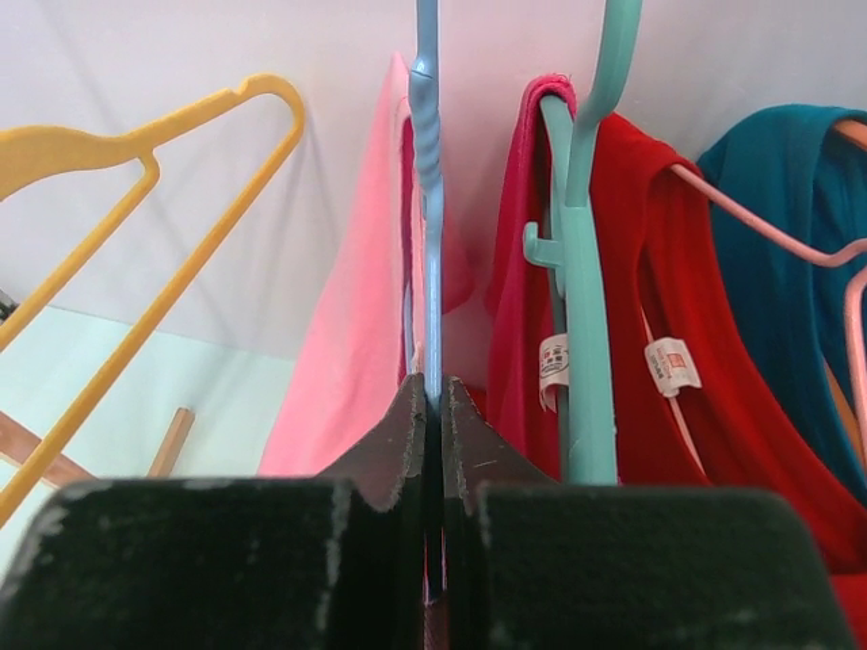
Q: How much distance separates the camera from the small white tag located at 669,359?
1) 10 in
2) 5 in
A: 1)
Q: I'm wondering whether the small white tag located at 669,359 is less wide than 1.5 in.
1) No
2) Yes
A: 2)
